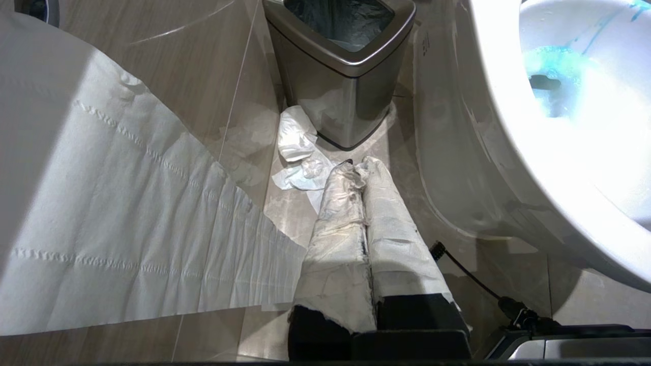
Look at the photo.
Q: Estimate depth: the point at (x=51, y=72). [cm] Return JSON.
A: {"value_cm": 12.1}
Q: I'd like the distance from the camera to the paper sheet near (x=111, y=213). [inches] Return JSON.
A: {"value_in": 5.7}
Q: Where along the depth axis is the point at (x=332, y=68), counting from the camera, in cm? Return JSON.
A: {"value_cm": 54.4}
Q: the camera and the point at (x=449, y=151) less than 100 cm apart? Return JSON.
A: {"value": true}
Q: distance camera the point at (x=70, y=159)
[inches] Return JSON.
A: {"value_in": 4.9}
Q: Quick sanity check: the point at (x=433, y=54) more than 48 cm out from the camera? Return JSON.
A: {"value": true}
